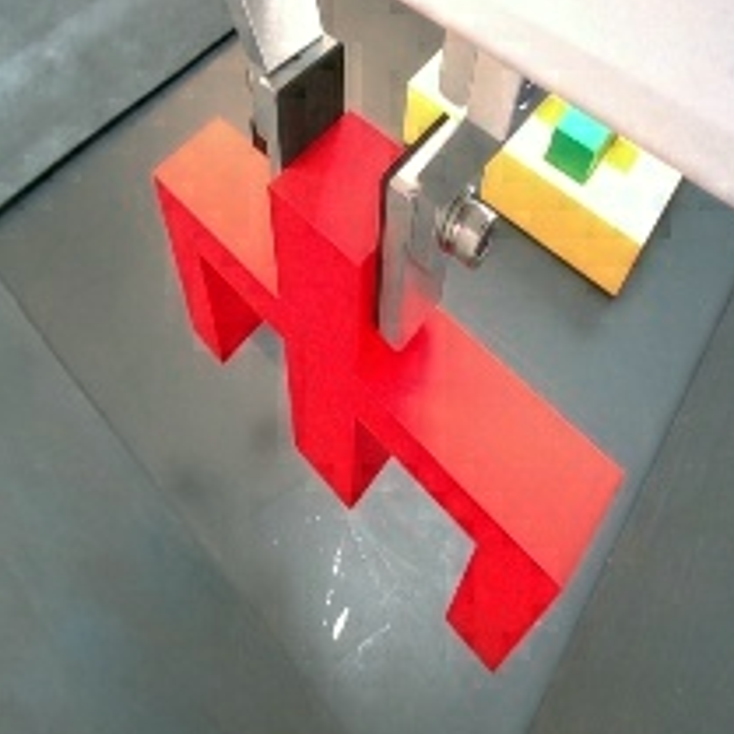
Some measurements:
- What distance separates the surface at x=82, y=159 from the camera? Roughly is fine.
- Looks like 0.53 m.
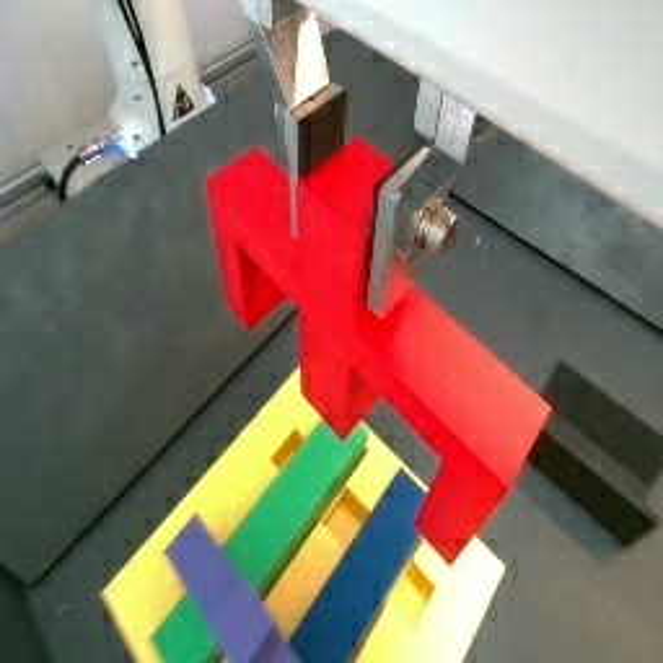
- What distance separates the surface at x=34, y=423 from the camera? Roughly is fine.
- Looks like 0.37 m.
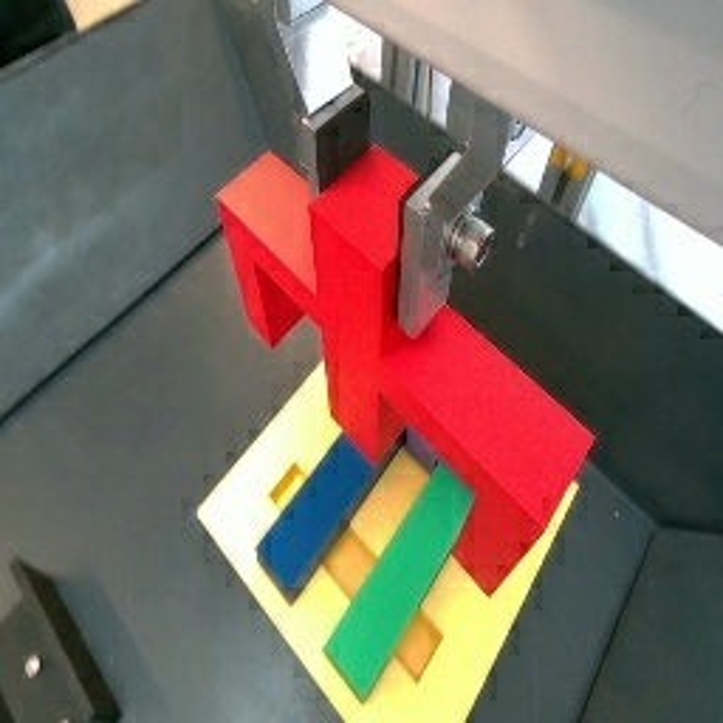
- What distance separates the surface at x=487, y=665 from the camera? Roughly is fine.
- Looks like 0.32 m.
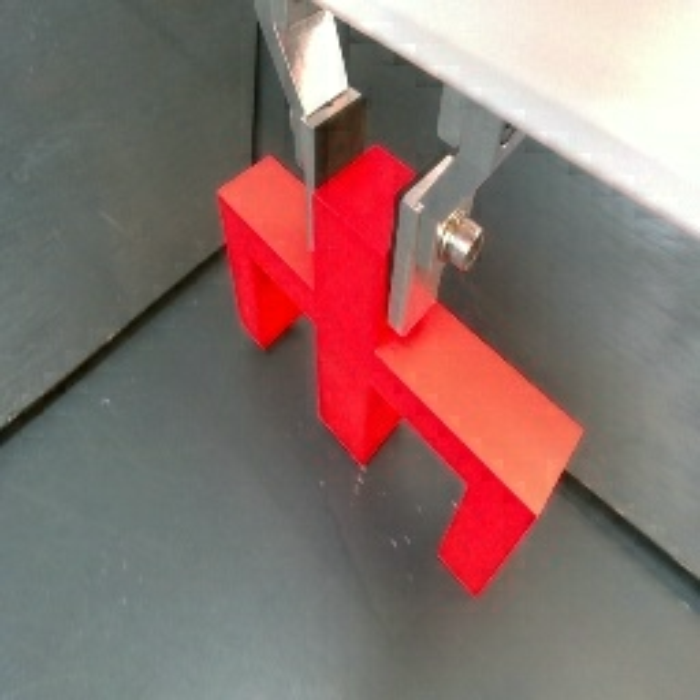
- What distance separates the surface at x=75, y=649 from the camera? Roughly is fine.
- Looks like 0.17 m.
